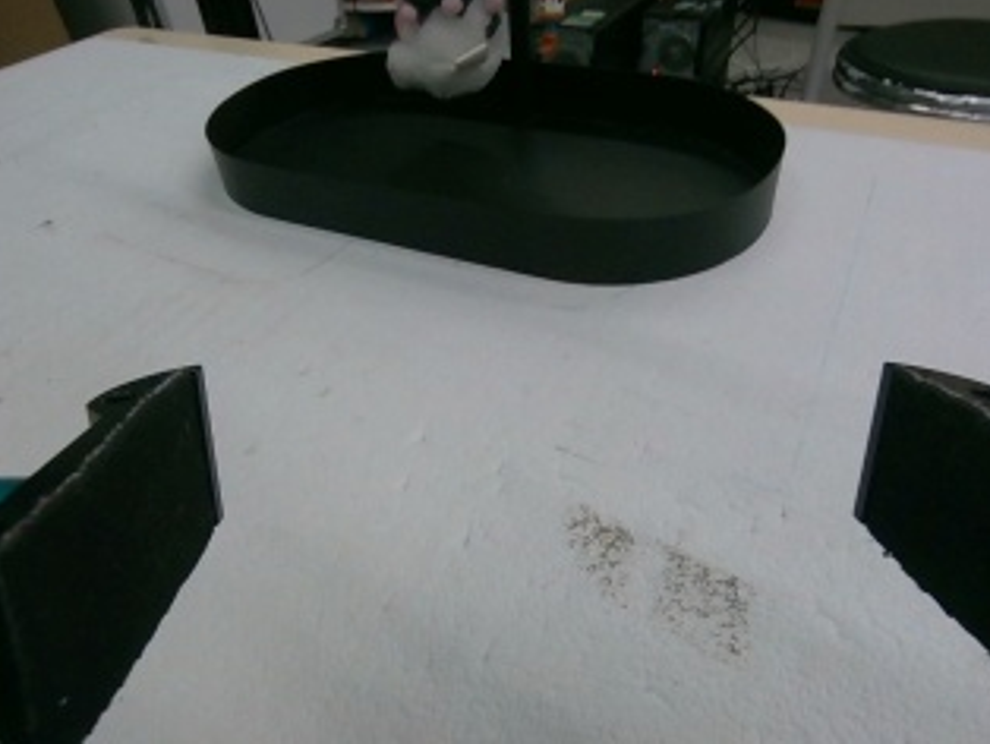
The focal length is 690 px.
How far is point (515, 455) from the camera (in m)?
0.212
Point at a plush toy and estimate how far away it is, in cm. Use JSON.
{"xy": [446, 48], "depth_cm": 34.6}
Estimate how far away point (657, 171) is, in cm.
33.8
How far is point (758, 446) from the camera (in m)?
0.205
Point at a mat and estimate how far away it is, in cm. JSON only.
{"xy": [427, 461], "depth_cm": 21.3}
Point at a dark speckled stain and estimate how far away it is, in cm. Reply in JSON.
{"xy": [654, 569], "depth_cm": 17.8}
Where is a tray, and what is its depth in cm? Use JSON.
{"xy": [506, 225], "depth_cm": 27.4}
